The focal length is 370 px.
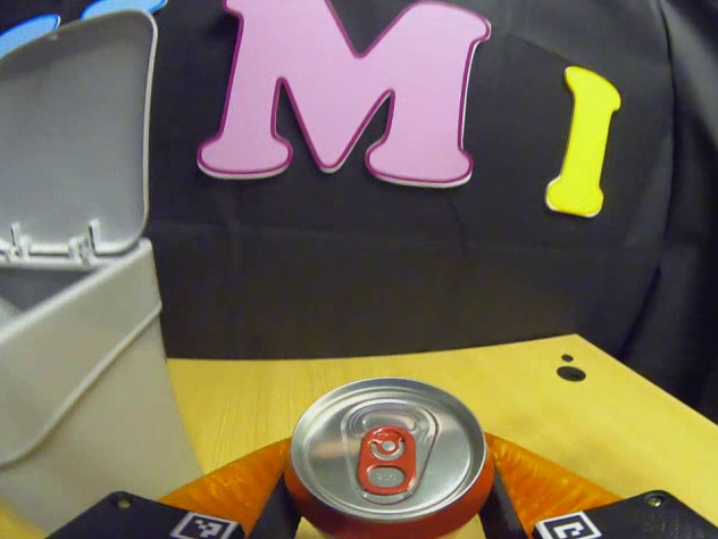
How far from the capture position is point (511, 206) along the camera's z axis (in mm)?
512

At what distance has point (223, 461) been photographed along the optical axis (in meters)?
0.340

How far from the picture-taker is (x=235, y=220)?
44.0 centimetres

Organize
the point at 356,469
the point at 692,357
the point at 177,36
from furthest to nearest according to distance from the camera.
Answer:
the point at 692,357 > the point at 177,36 > the point at 356,469

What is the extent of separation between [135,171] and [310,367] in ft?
1.434

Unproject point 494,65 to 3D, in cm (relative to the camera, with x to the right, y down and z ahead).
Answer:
(18.5, -33.0, 41.3)

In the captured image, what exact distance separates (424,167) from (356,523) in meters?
0.450

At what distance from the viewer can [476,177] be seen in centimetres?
48.0

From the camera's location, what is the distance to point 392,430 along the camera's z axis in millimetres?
101

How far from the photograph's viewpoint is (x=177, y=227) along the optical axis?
426mm

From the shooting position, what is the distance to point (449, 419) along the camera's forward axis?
4.11 inches

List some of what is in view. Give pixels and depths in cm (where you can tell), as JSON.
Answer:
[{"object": "open bin", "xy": [25, 361]}, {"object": "tabletop", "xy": [660, 449], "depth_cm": 32.2}, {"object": "pop can", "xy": [390, 467], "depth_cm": 9.2}]

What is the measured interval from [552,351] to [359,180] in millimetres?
518

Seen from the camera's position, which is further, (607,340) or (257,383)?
(607,340)

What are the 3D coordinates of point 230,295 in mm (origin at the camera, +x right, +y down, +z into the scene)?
(-181, 40, 486)

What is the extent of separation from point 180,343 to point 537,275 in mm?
611

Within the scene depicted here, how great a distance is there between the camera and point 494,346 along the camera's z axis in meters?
0.642

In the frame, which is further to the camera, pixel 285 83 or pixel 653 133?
pixel 653 133
